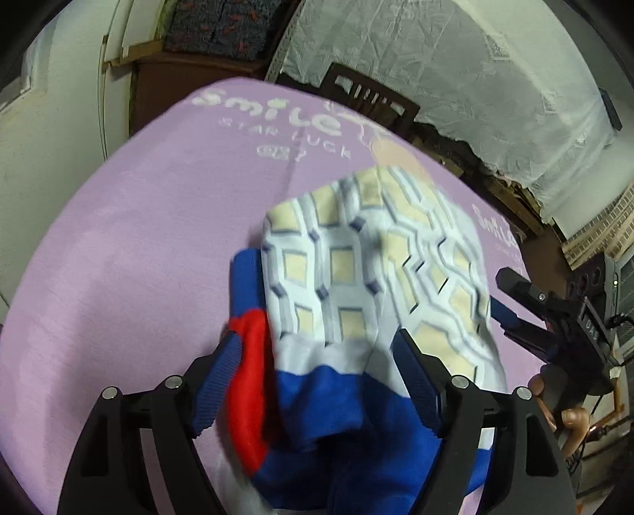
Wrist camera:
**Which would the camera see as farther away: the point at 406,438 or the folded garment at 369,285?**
folded garment at 369,285

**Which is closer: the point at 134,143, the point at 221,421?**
point at 221,421

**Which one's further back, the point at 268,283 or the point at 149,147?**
point at 149,147

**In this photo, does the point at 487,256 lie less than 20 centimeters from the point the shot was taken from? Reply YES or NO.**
NO

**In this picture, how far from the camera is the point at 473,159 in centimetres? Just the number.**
98.6

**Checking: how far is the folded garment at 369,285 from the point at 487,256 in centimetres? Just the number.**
38.3

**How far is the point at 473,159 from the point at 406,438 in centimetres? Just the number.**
134.3

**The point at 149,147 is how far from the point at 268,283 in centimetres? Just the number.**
20.5

